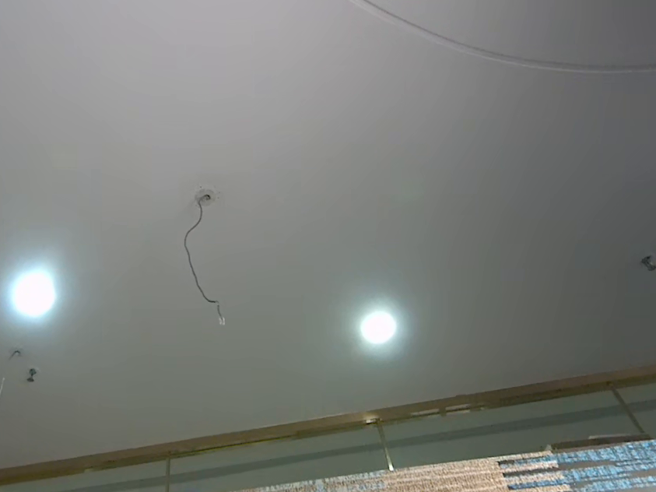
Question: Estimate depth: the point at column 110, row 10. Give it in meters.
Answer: 1.30

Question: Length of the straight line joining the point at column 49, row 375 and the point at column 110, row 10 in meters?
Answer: 1.53

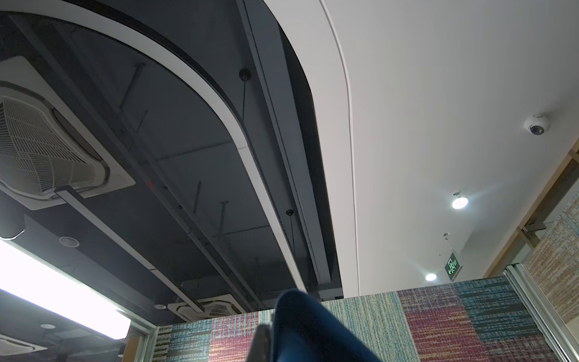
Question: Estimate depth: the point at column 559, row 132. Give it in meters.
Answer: 1.92

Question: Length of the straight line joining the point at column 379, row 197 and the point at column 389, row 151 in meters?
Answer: 0.46

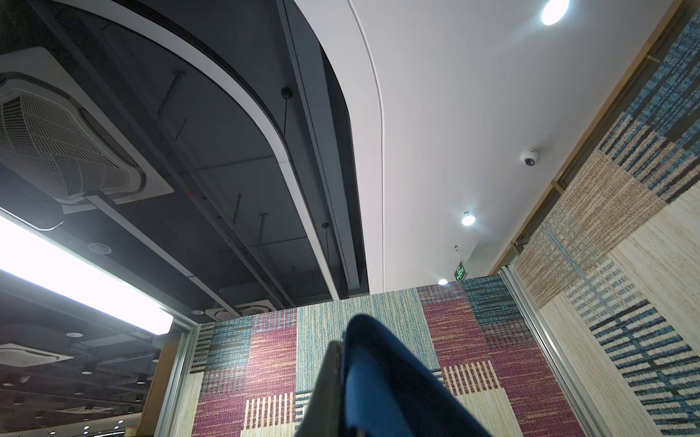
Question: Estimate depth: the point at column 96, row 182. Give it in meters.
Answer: 1.75

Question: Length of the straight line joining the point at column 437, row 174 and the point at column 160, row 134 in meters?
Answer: 2.29

